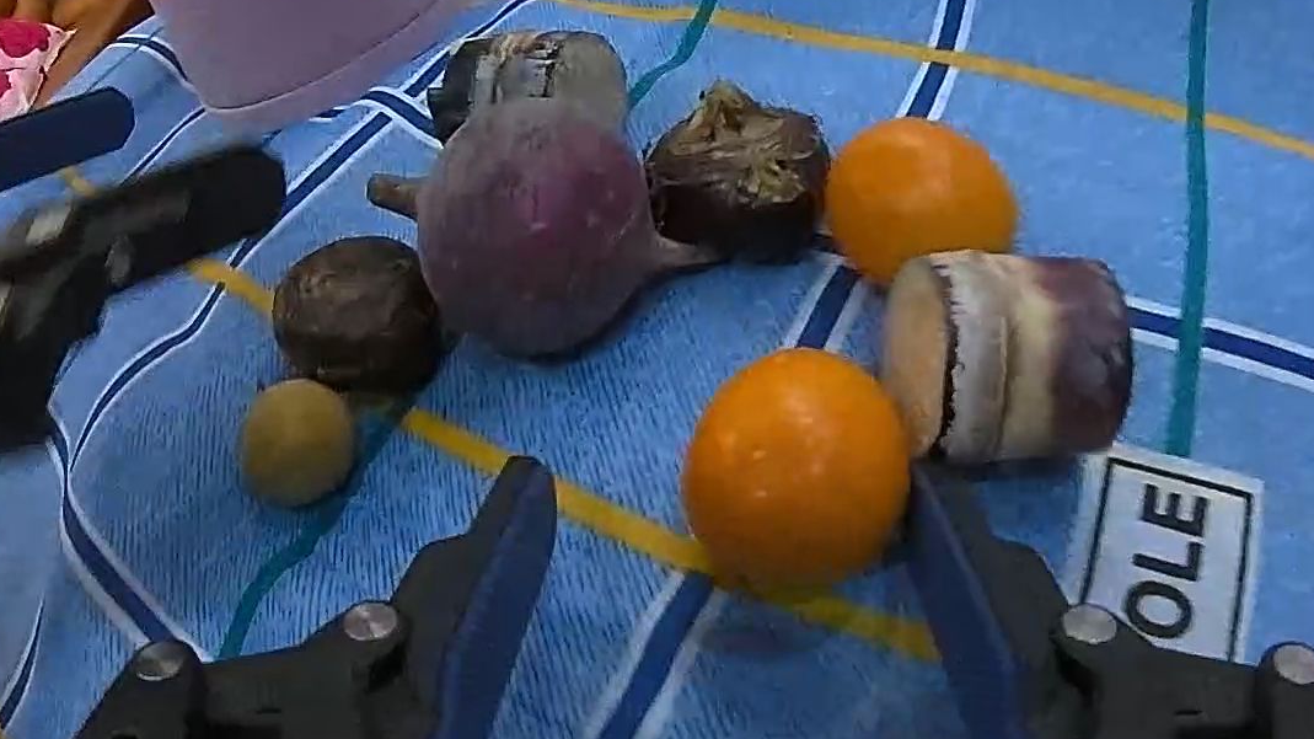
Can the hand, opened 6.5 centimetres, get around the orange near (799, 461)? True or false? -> True
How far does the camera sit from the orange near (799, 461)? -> Approx. 10.2 centimetres
